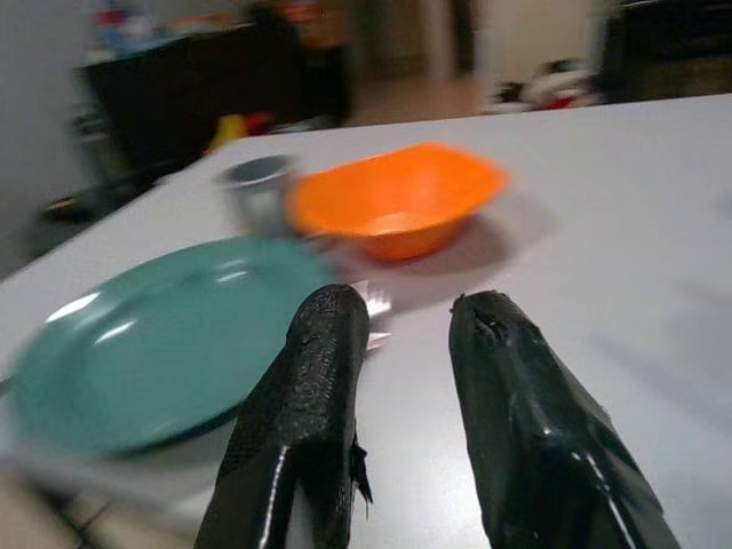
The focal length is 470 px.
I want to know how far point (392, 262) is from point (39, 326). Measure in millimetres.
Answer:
333 millimeters
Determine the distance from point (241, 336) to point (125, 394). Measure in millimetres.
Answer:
85 millimeters
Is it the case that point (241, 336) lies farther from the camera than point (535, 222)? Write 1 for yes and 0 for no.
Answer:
0
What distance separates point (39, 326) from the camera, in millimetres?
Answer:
430 millimeters
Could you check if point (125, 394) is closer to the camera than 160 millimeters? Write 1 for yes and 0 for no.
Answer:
0
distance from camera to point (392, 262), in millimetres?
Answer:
418 millimeters
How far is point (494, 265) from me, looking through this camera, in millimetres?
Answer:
392 millimeters
